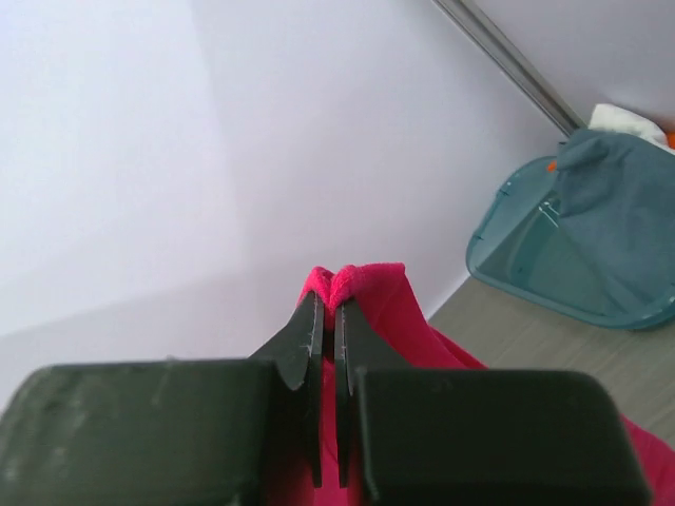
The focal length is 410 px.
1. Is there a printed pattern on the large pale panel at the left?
No, the panel looks plain, with only soft shadows on it.
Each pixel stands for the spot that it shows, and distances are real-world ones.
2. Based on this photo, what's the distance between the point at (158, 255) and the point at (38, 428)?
30.6 inches
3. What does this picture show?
A gripper with two dark fingers is pinching a bright pinkish-red cloth, with a basket holding more fabric to the right and pale panels behind.
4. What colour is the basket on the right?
The basket is teal.
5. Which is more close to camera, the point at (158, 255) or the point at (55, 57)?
the point at (55, 57)
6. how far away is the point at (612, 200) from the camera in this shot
22.4 inches
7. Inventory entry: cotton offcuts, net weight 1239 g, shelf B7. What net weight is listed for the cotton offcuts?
1239 g
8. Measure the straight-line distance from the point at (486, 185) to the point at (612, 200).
9.6 inches
